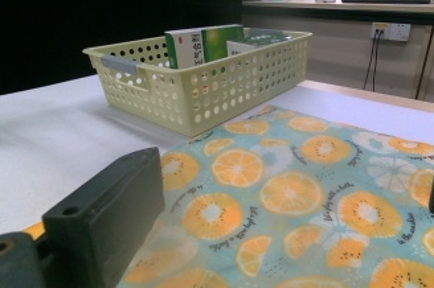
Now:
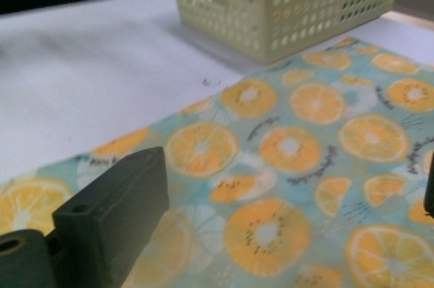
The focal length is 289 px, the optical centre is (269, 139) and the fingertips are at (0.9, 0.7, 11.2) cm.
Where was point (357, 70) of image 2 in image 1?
[275, 133]
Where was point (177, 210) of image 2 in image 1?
out of view
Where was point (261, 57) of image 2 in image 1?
[186, 131]
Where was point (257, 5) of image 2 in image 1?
[177, 85]
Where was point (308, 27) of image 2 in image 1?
[229, 100]
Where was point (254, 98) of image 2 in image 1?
[177, 170]
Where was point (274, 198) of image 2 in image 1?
[195, 268]
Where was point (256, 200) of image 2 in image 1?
[175, 273]
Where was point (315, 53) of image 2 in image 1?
[237, 122]
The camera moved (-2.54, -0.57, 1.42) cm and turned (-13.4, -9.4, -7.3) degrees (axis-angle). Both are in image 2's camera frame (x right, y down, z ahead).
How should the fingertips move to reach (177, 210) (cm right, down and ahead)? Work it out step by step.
Same point in image 1: out of view, so can't triangulate
Estimated depth ≈ 17.7 cm
Right of the camera = (x - centre x) × depth / focal length = (177 - 269) × 17.7 / 289 = -5.6 cm
Down from the camera = (y - centre y) × depth / focal length = (210 - 139) × 17.7 / 289 = 4.3 cm
Offset = (right, down, depth) - fingertips = (-5.6, 4.3, 17.7) - (0.9, 0.7, 11.2) = (-6.5, 3.6, 6.5) cm
Would the fingertips close on that exact spot? no
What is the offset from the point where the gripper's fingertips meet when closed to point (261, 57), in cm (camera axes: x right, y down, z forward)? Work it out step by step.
Same point in image 1: (186, 131)
Lens distortion: small
With the camera's turn undone = (186, 131) rotated by (13.4, 9.4, 7.3) degrees = (239, 55)
Disparity in x = 239 - 261 = -22 px
Pixels from centre = 239 - 269 = -30 px
Depth = (focal length × move right - pixels from centre × move ahead) / disparity = (289 × (-2.54) - (-30) × 1.42) / (-22) = (-734.06 - (-42.6)) / (-22) = -691.46 / (-22) = 31.4 cm
Right of the camera = (x - centre x) × depth / focal length = (261 - 269) × 31.4 / 289 = -0.9 cm
Down from the camera = (y - centre y) × depth / focal length = (57 - 139) × 31.4 / 289 = -8.9 cm
Offset = (right, down, depth) - fingertips = (-0.9, -8.9, 31.4) - (0.9, 0.7, 11.2) = (-1.8, -9.6, 20.2) cm
Would the fingertips close on that exact spot? no
